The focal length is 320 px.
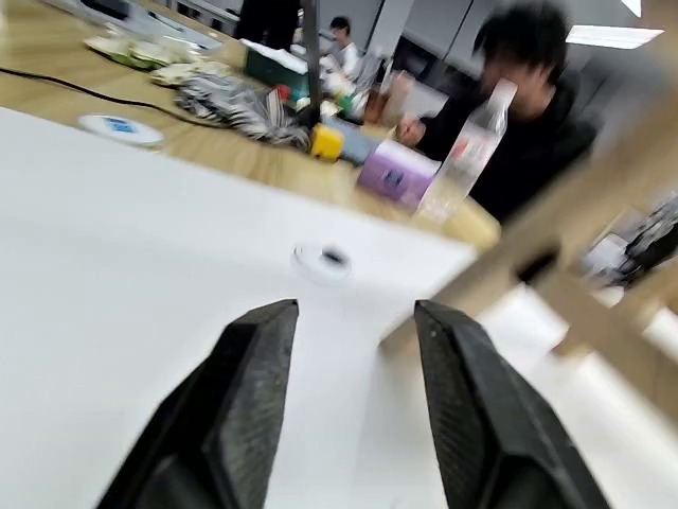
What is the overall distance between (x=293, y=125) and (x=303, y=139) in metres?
0.052

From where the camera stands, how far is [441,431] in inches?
2.86

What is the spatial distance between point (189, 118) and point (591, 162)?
554 millimetres

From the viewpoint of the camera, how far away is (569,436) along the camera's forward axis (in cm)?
5.8

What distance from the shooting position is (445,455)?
6.9 cm

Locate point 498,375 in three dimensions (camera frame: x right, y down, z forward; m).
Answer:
(0.029, 0.019, 0.062)

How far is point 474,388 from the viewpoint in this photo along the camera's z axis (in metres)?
0.060

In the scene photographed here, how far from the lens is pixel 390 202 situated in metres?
0.592

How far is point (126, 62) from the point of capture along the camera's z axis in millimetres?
582

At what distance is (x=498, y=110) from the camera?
521mm

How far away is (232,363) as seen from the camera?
0.209 ft

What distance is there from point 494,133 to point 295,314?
0.561m

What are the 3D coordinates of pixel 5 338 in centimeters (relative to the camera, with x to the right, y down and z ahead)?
(-16.7, 2.9, 15.4)

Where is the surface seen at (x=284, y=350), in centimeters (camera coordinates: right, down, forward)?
(-1.7, 1.9, 8.6)

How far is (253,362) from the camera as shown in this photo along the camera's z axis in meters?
0.065

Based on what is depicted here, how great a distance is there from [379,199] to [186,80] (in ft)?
1.350
